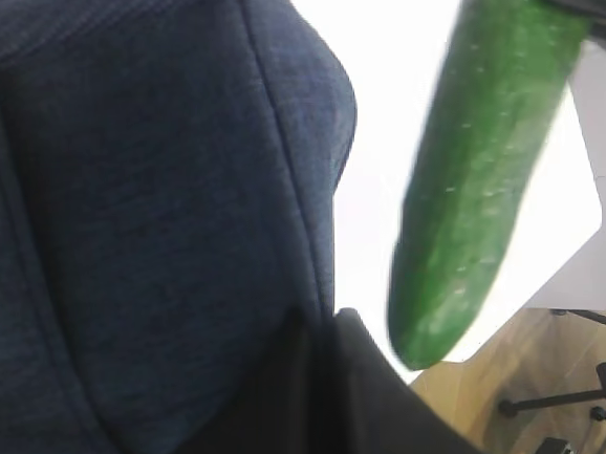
### Not the pixel distance, the real one: how far is pixel (136, 287) from pixel (127, 358) in mm? Answer in a sentence.
The vector from pixel (136, 287) to pixel (127, 358) has a length of 16 mm.

### Could you tell me how far apart pixel (151, 317) and pixel (213, 191) really are in mm? Answer in a sentence.
As the crow flies, pixel (151, 317) to pixel (213, 191) is 30 mm.

### Can you tell how far pixel (492, 108) is from the camera in mm? Answer in a sentence.
Looking through the camera, pixel (492, 108) is about 123 mm away.

### What's the depth of pixel (213, 191) in this frame in mm? Answer in a sentence.
The distance from the camera to pixel (213, 191) is 110 mm.

### Looking at this photo, what's the depth of pixel (127, 358) in mm? Answer in a sentence.
The distance from the camera to pixel (127, 358) is 115 mm.

